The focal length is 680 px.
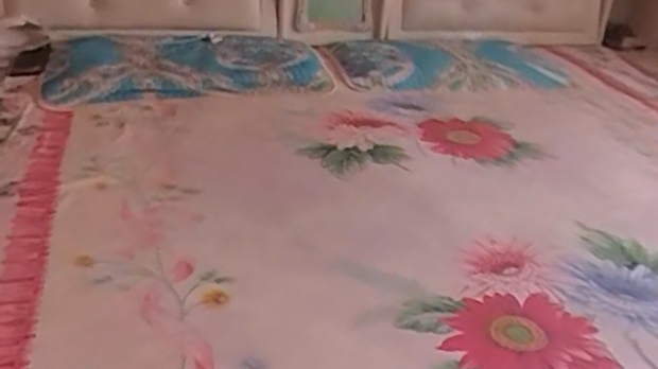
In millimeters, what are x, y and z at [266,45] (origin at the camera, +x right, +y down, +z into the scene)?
(-164, -368, 1784)

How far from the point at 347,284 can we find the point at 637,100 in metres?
1.494

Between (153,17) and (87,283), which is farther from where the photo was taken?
(153,17)

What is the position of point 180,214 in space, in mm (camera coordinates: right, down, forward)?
(-248, 51, 1136)

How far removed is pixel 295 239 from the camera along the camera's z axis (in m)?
1.134

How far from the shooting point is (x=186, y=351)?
0.848 m

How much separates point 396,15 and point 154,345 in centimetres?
144.4

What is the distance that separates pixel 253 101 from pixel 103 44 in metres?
0.442

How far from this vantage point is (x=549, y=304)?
1.004m

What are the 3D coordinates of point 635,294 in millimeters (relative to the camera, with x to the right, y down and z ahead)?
(467, 167, 1031)

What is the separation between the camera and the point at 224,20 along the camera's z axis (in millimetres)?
1836

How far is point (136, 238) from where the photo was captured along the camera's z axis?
3.517ft

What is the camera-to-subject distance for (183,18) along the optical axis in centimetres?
180.0

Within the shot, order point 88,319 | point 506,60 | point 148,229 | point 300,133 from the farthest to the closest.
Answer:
1. point 506,60
2. point 300,133
3. point 148,229
4. point 88,319

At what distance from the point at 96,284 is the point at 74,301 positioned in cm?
4.0

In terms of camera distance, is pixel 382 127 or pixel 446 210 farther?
pixel 382 127

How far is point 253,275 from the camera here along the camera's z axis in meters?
1.004

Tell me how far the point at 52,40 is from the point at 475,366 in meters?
1.351

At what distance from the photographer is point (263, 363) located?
82.7 cm

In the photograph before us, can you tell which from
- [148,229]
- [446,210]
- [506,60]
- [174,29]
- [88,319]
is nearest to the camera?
[88,319]

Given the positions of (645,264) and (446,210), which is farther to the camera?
(446,210)

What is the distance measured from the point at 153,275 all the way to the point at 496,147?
89.7 centimetres

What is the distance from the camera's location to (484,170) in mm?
1409
